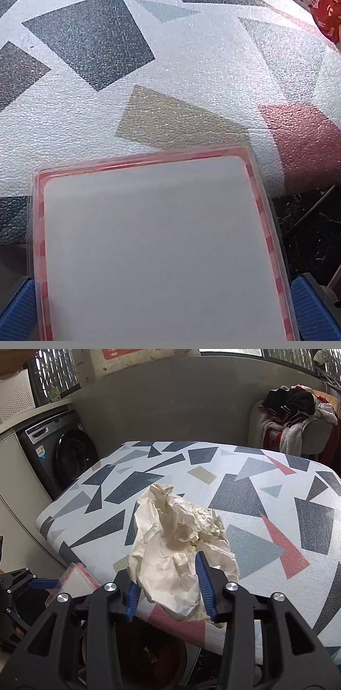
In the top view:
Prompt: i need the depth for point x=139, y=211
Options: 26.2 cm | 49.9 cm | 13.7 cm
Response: 13.7 cm

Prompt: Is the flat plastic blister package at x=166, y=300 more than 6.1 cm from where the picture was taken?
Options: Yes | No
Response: Yes

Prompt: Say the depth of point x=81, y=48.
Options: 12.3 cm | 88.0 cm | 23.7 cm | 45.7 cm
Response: 23.7 cm

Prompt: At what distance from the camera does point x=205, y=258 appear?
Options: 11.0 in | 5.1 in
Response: 5.1 in

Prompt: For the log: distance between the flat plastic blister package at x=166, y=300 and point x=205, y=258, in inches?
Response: 0.9 in

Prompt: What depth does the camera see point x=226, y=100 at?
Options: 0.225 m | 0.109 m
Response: 0.225 m

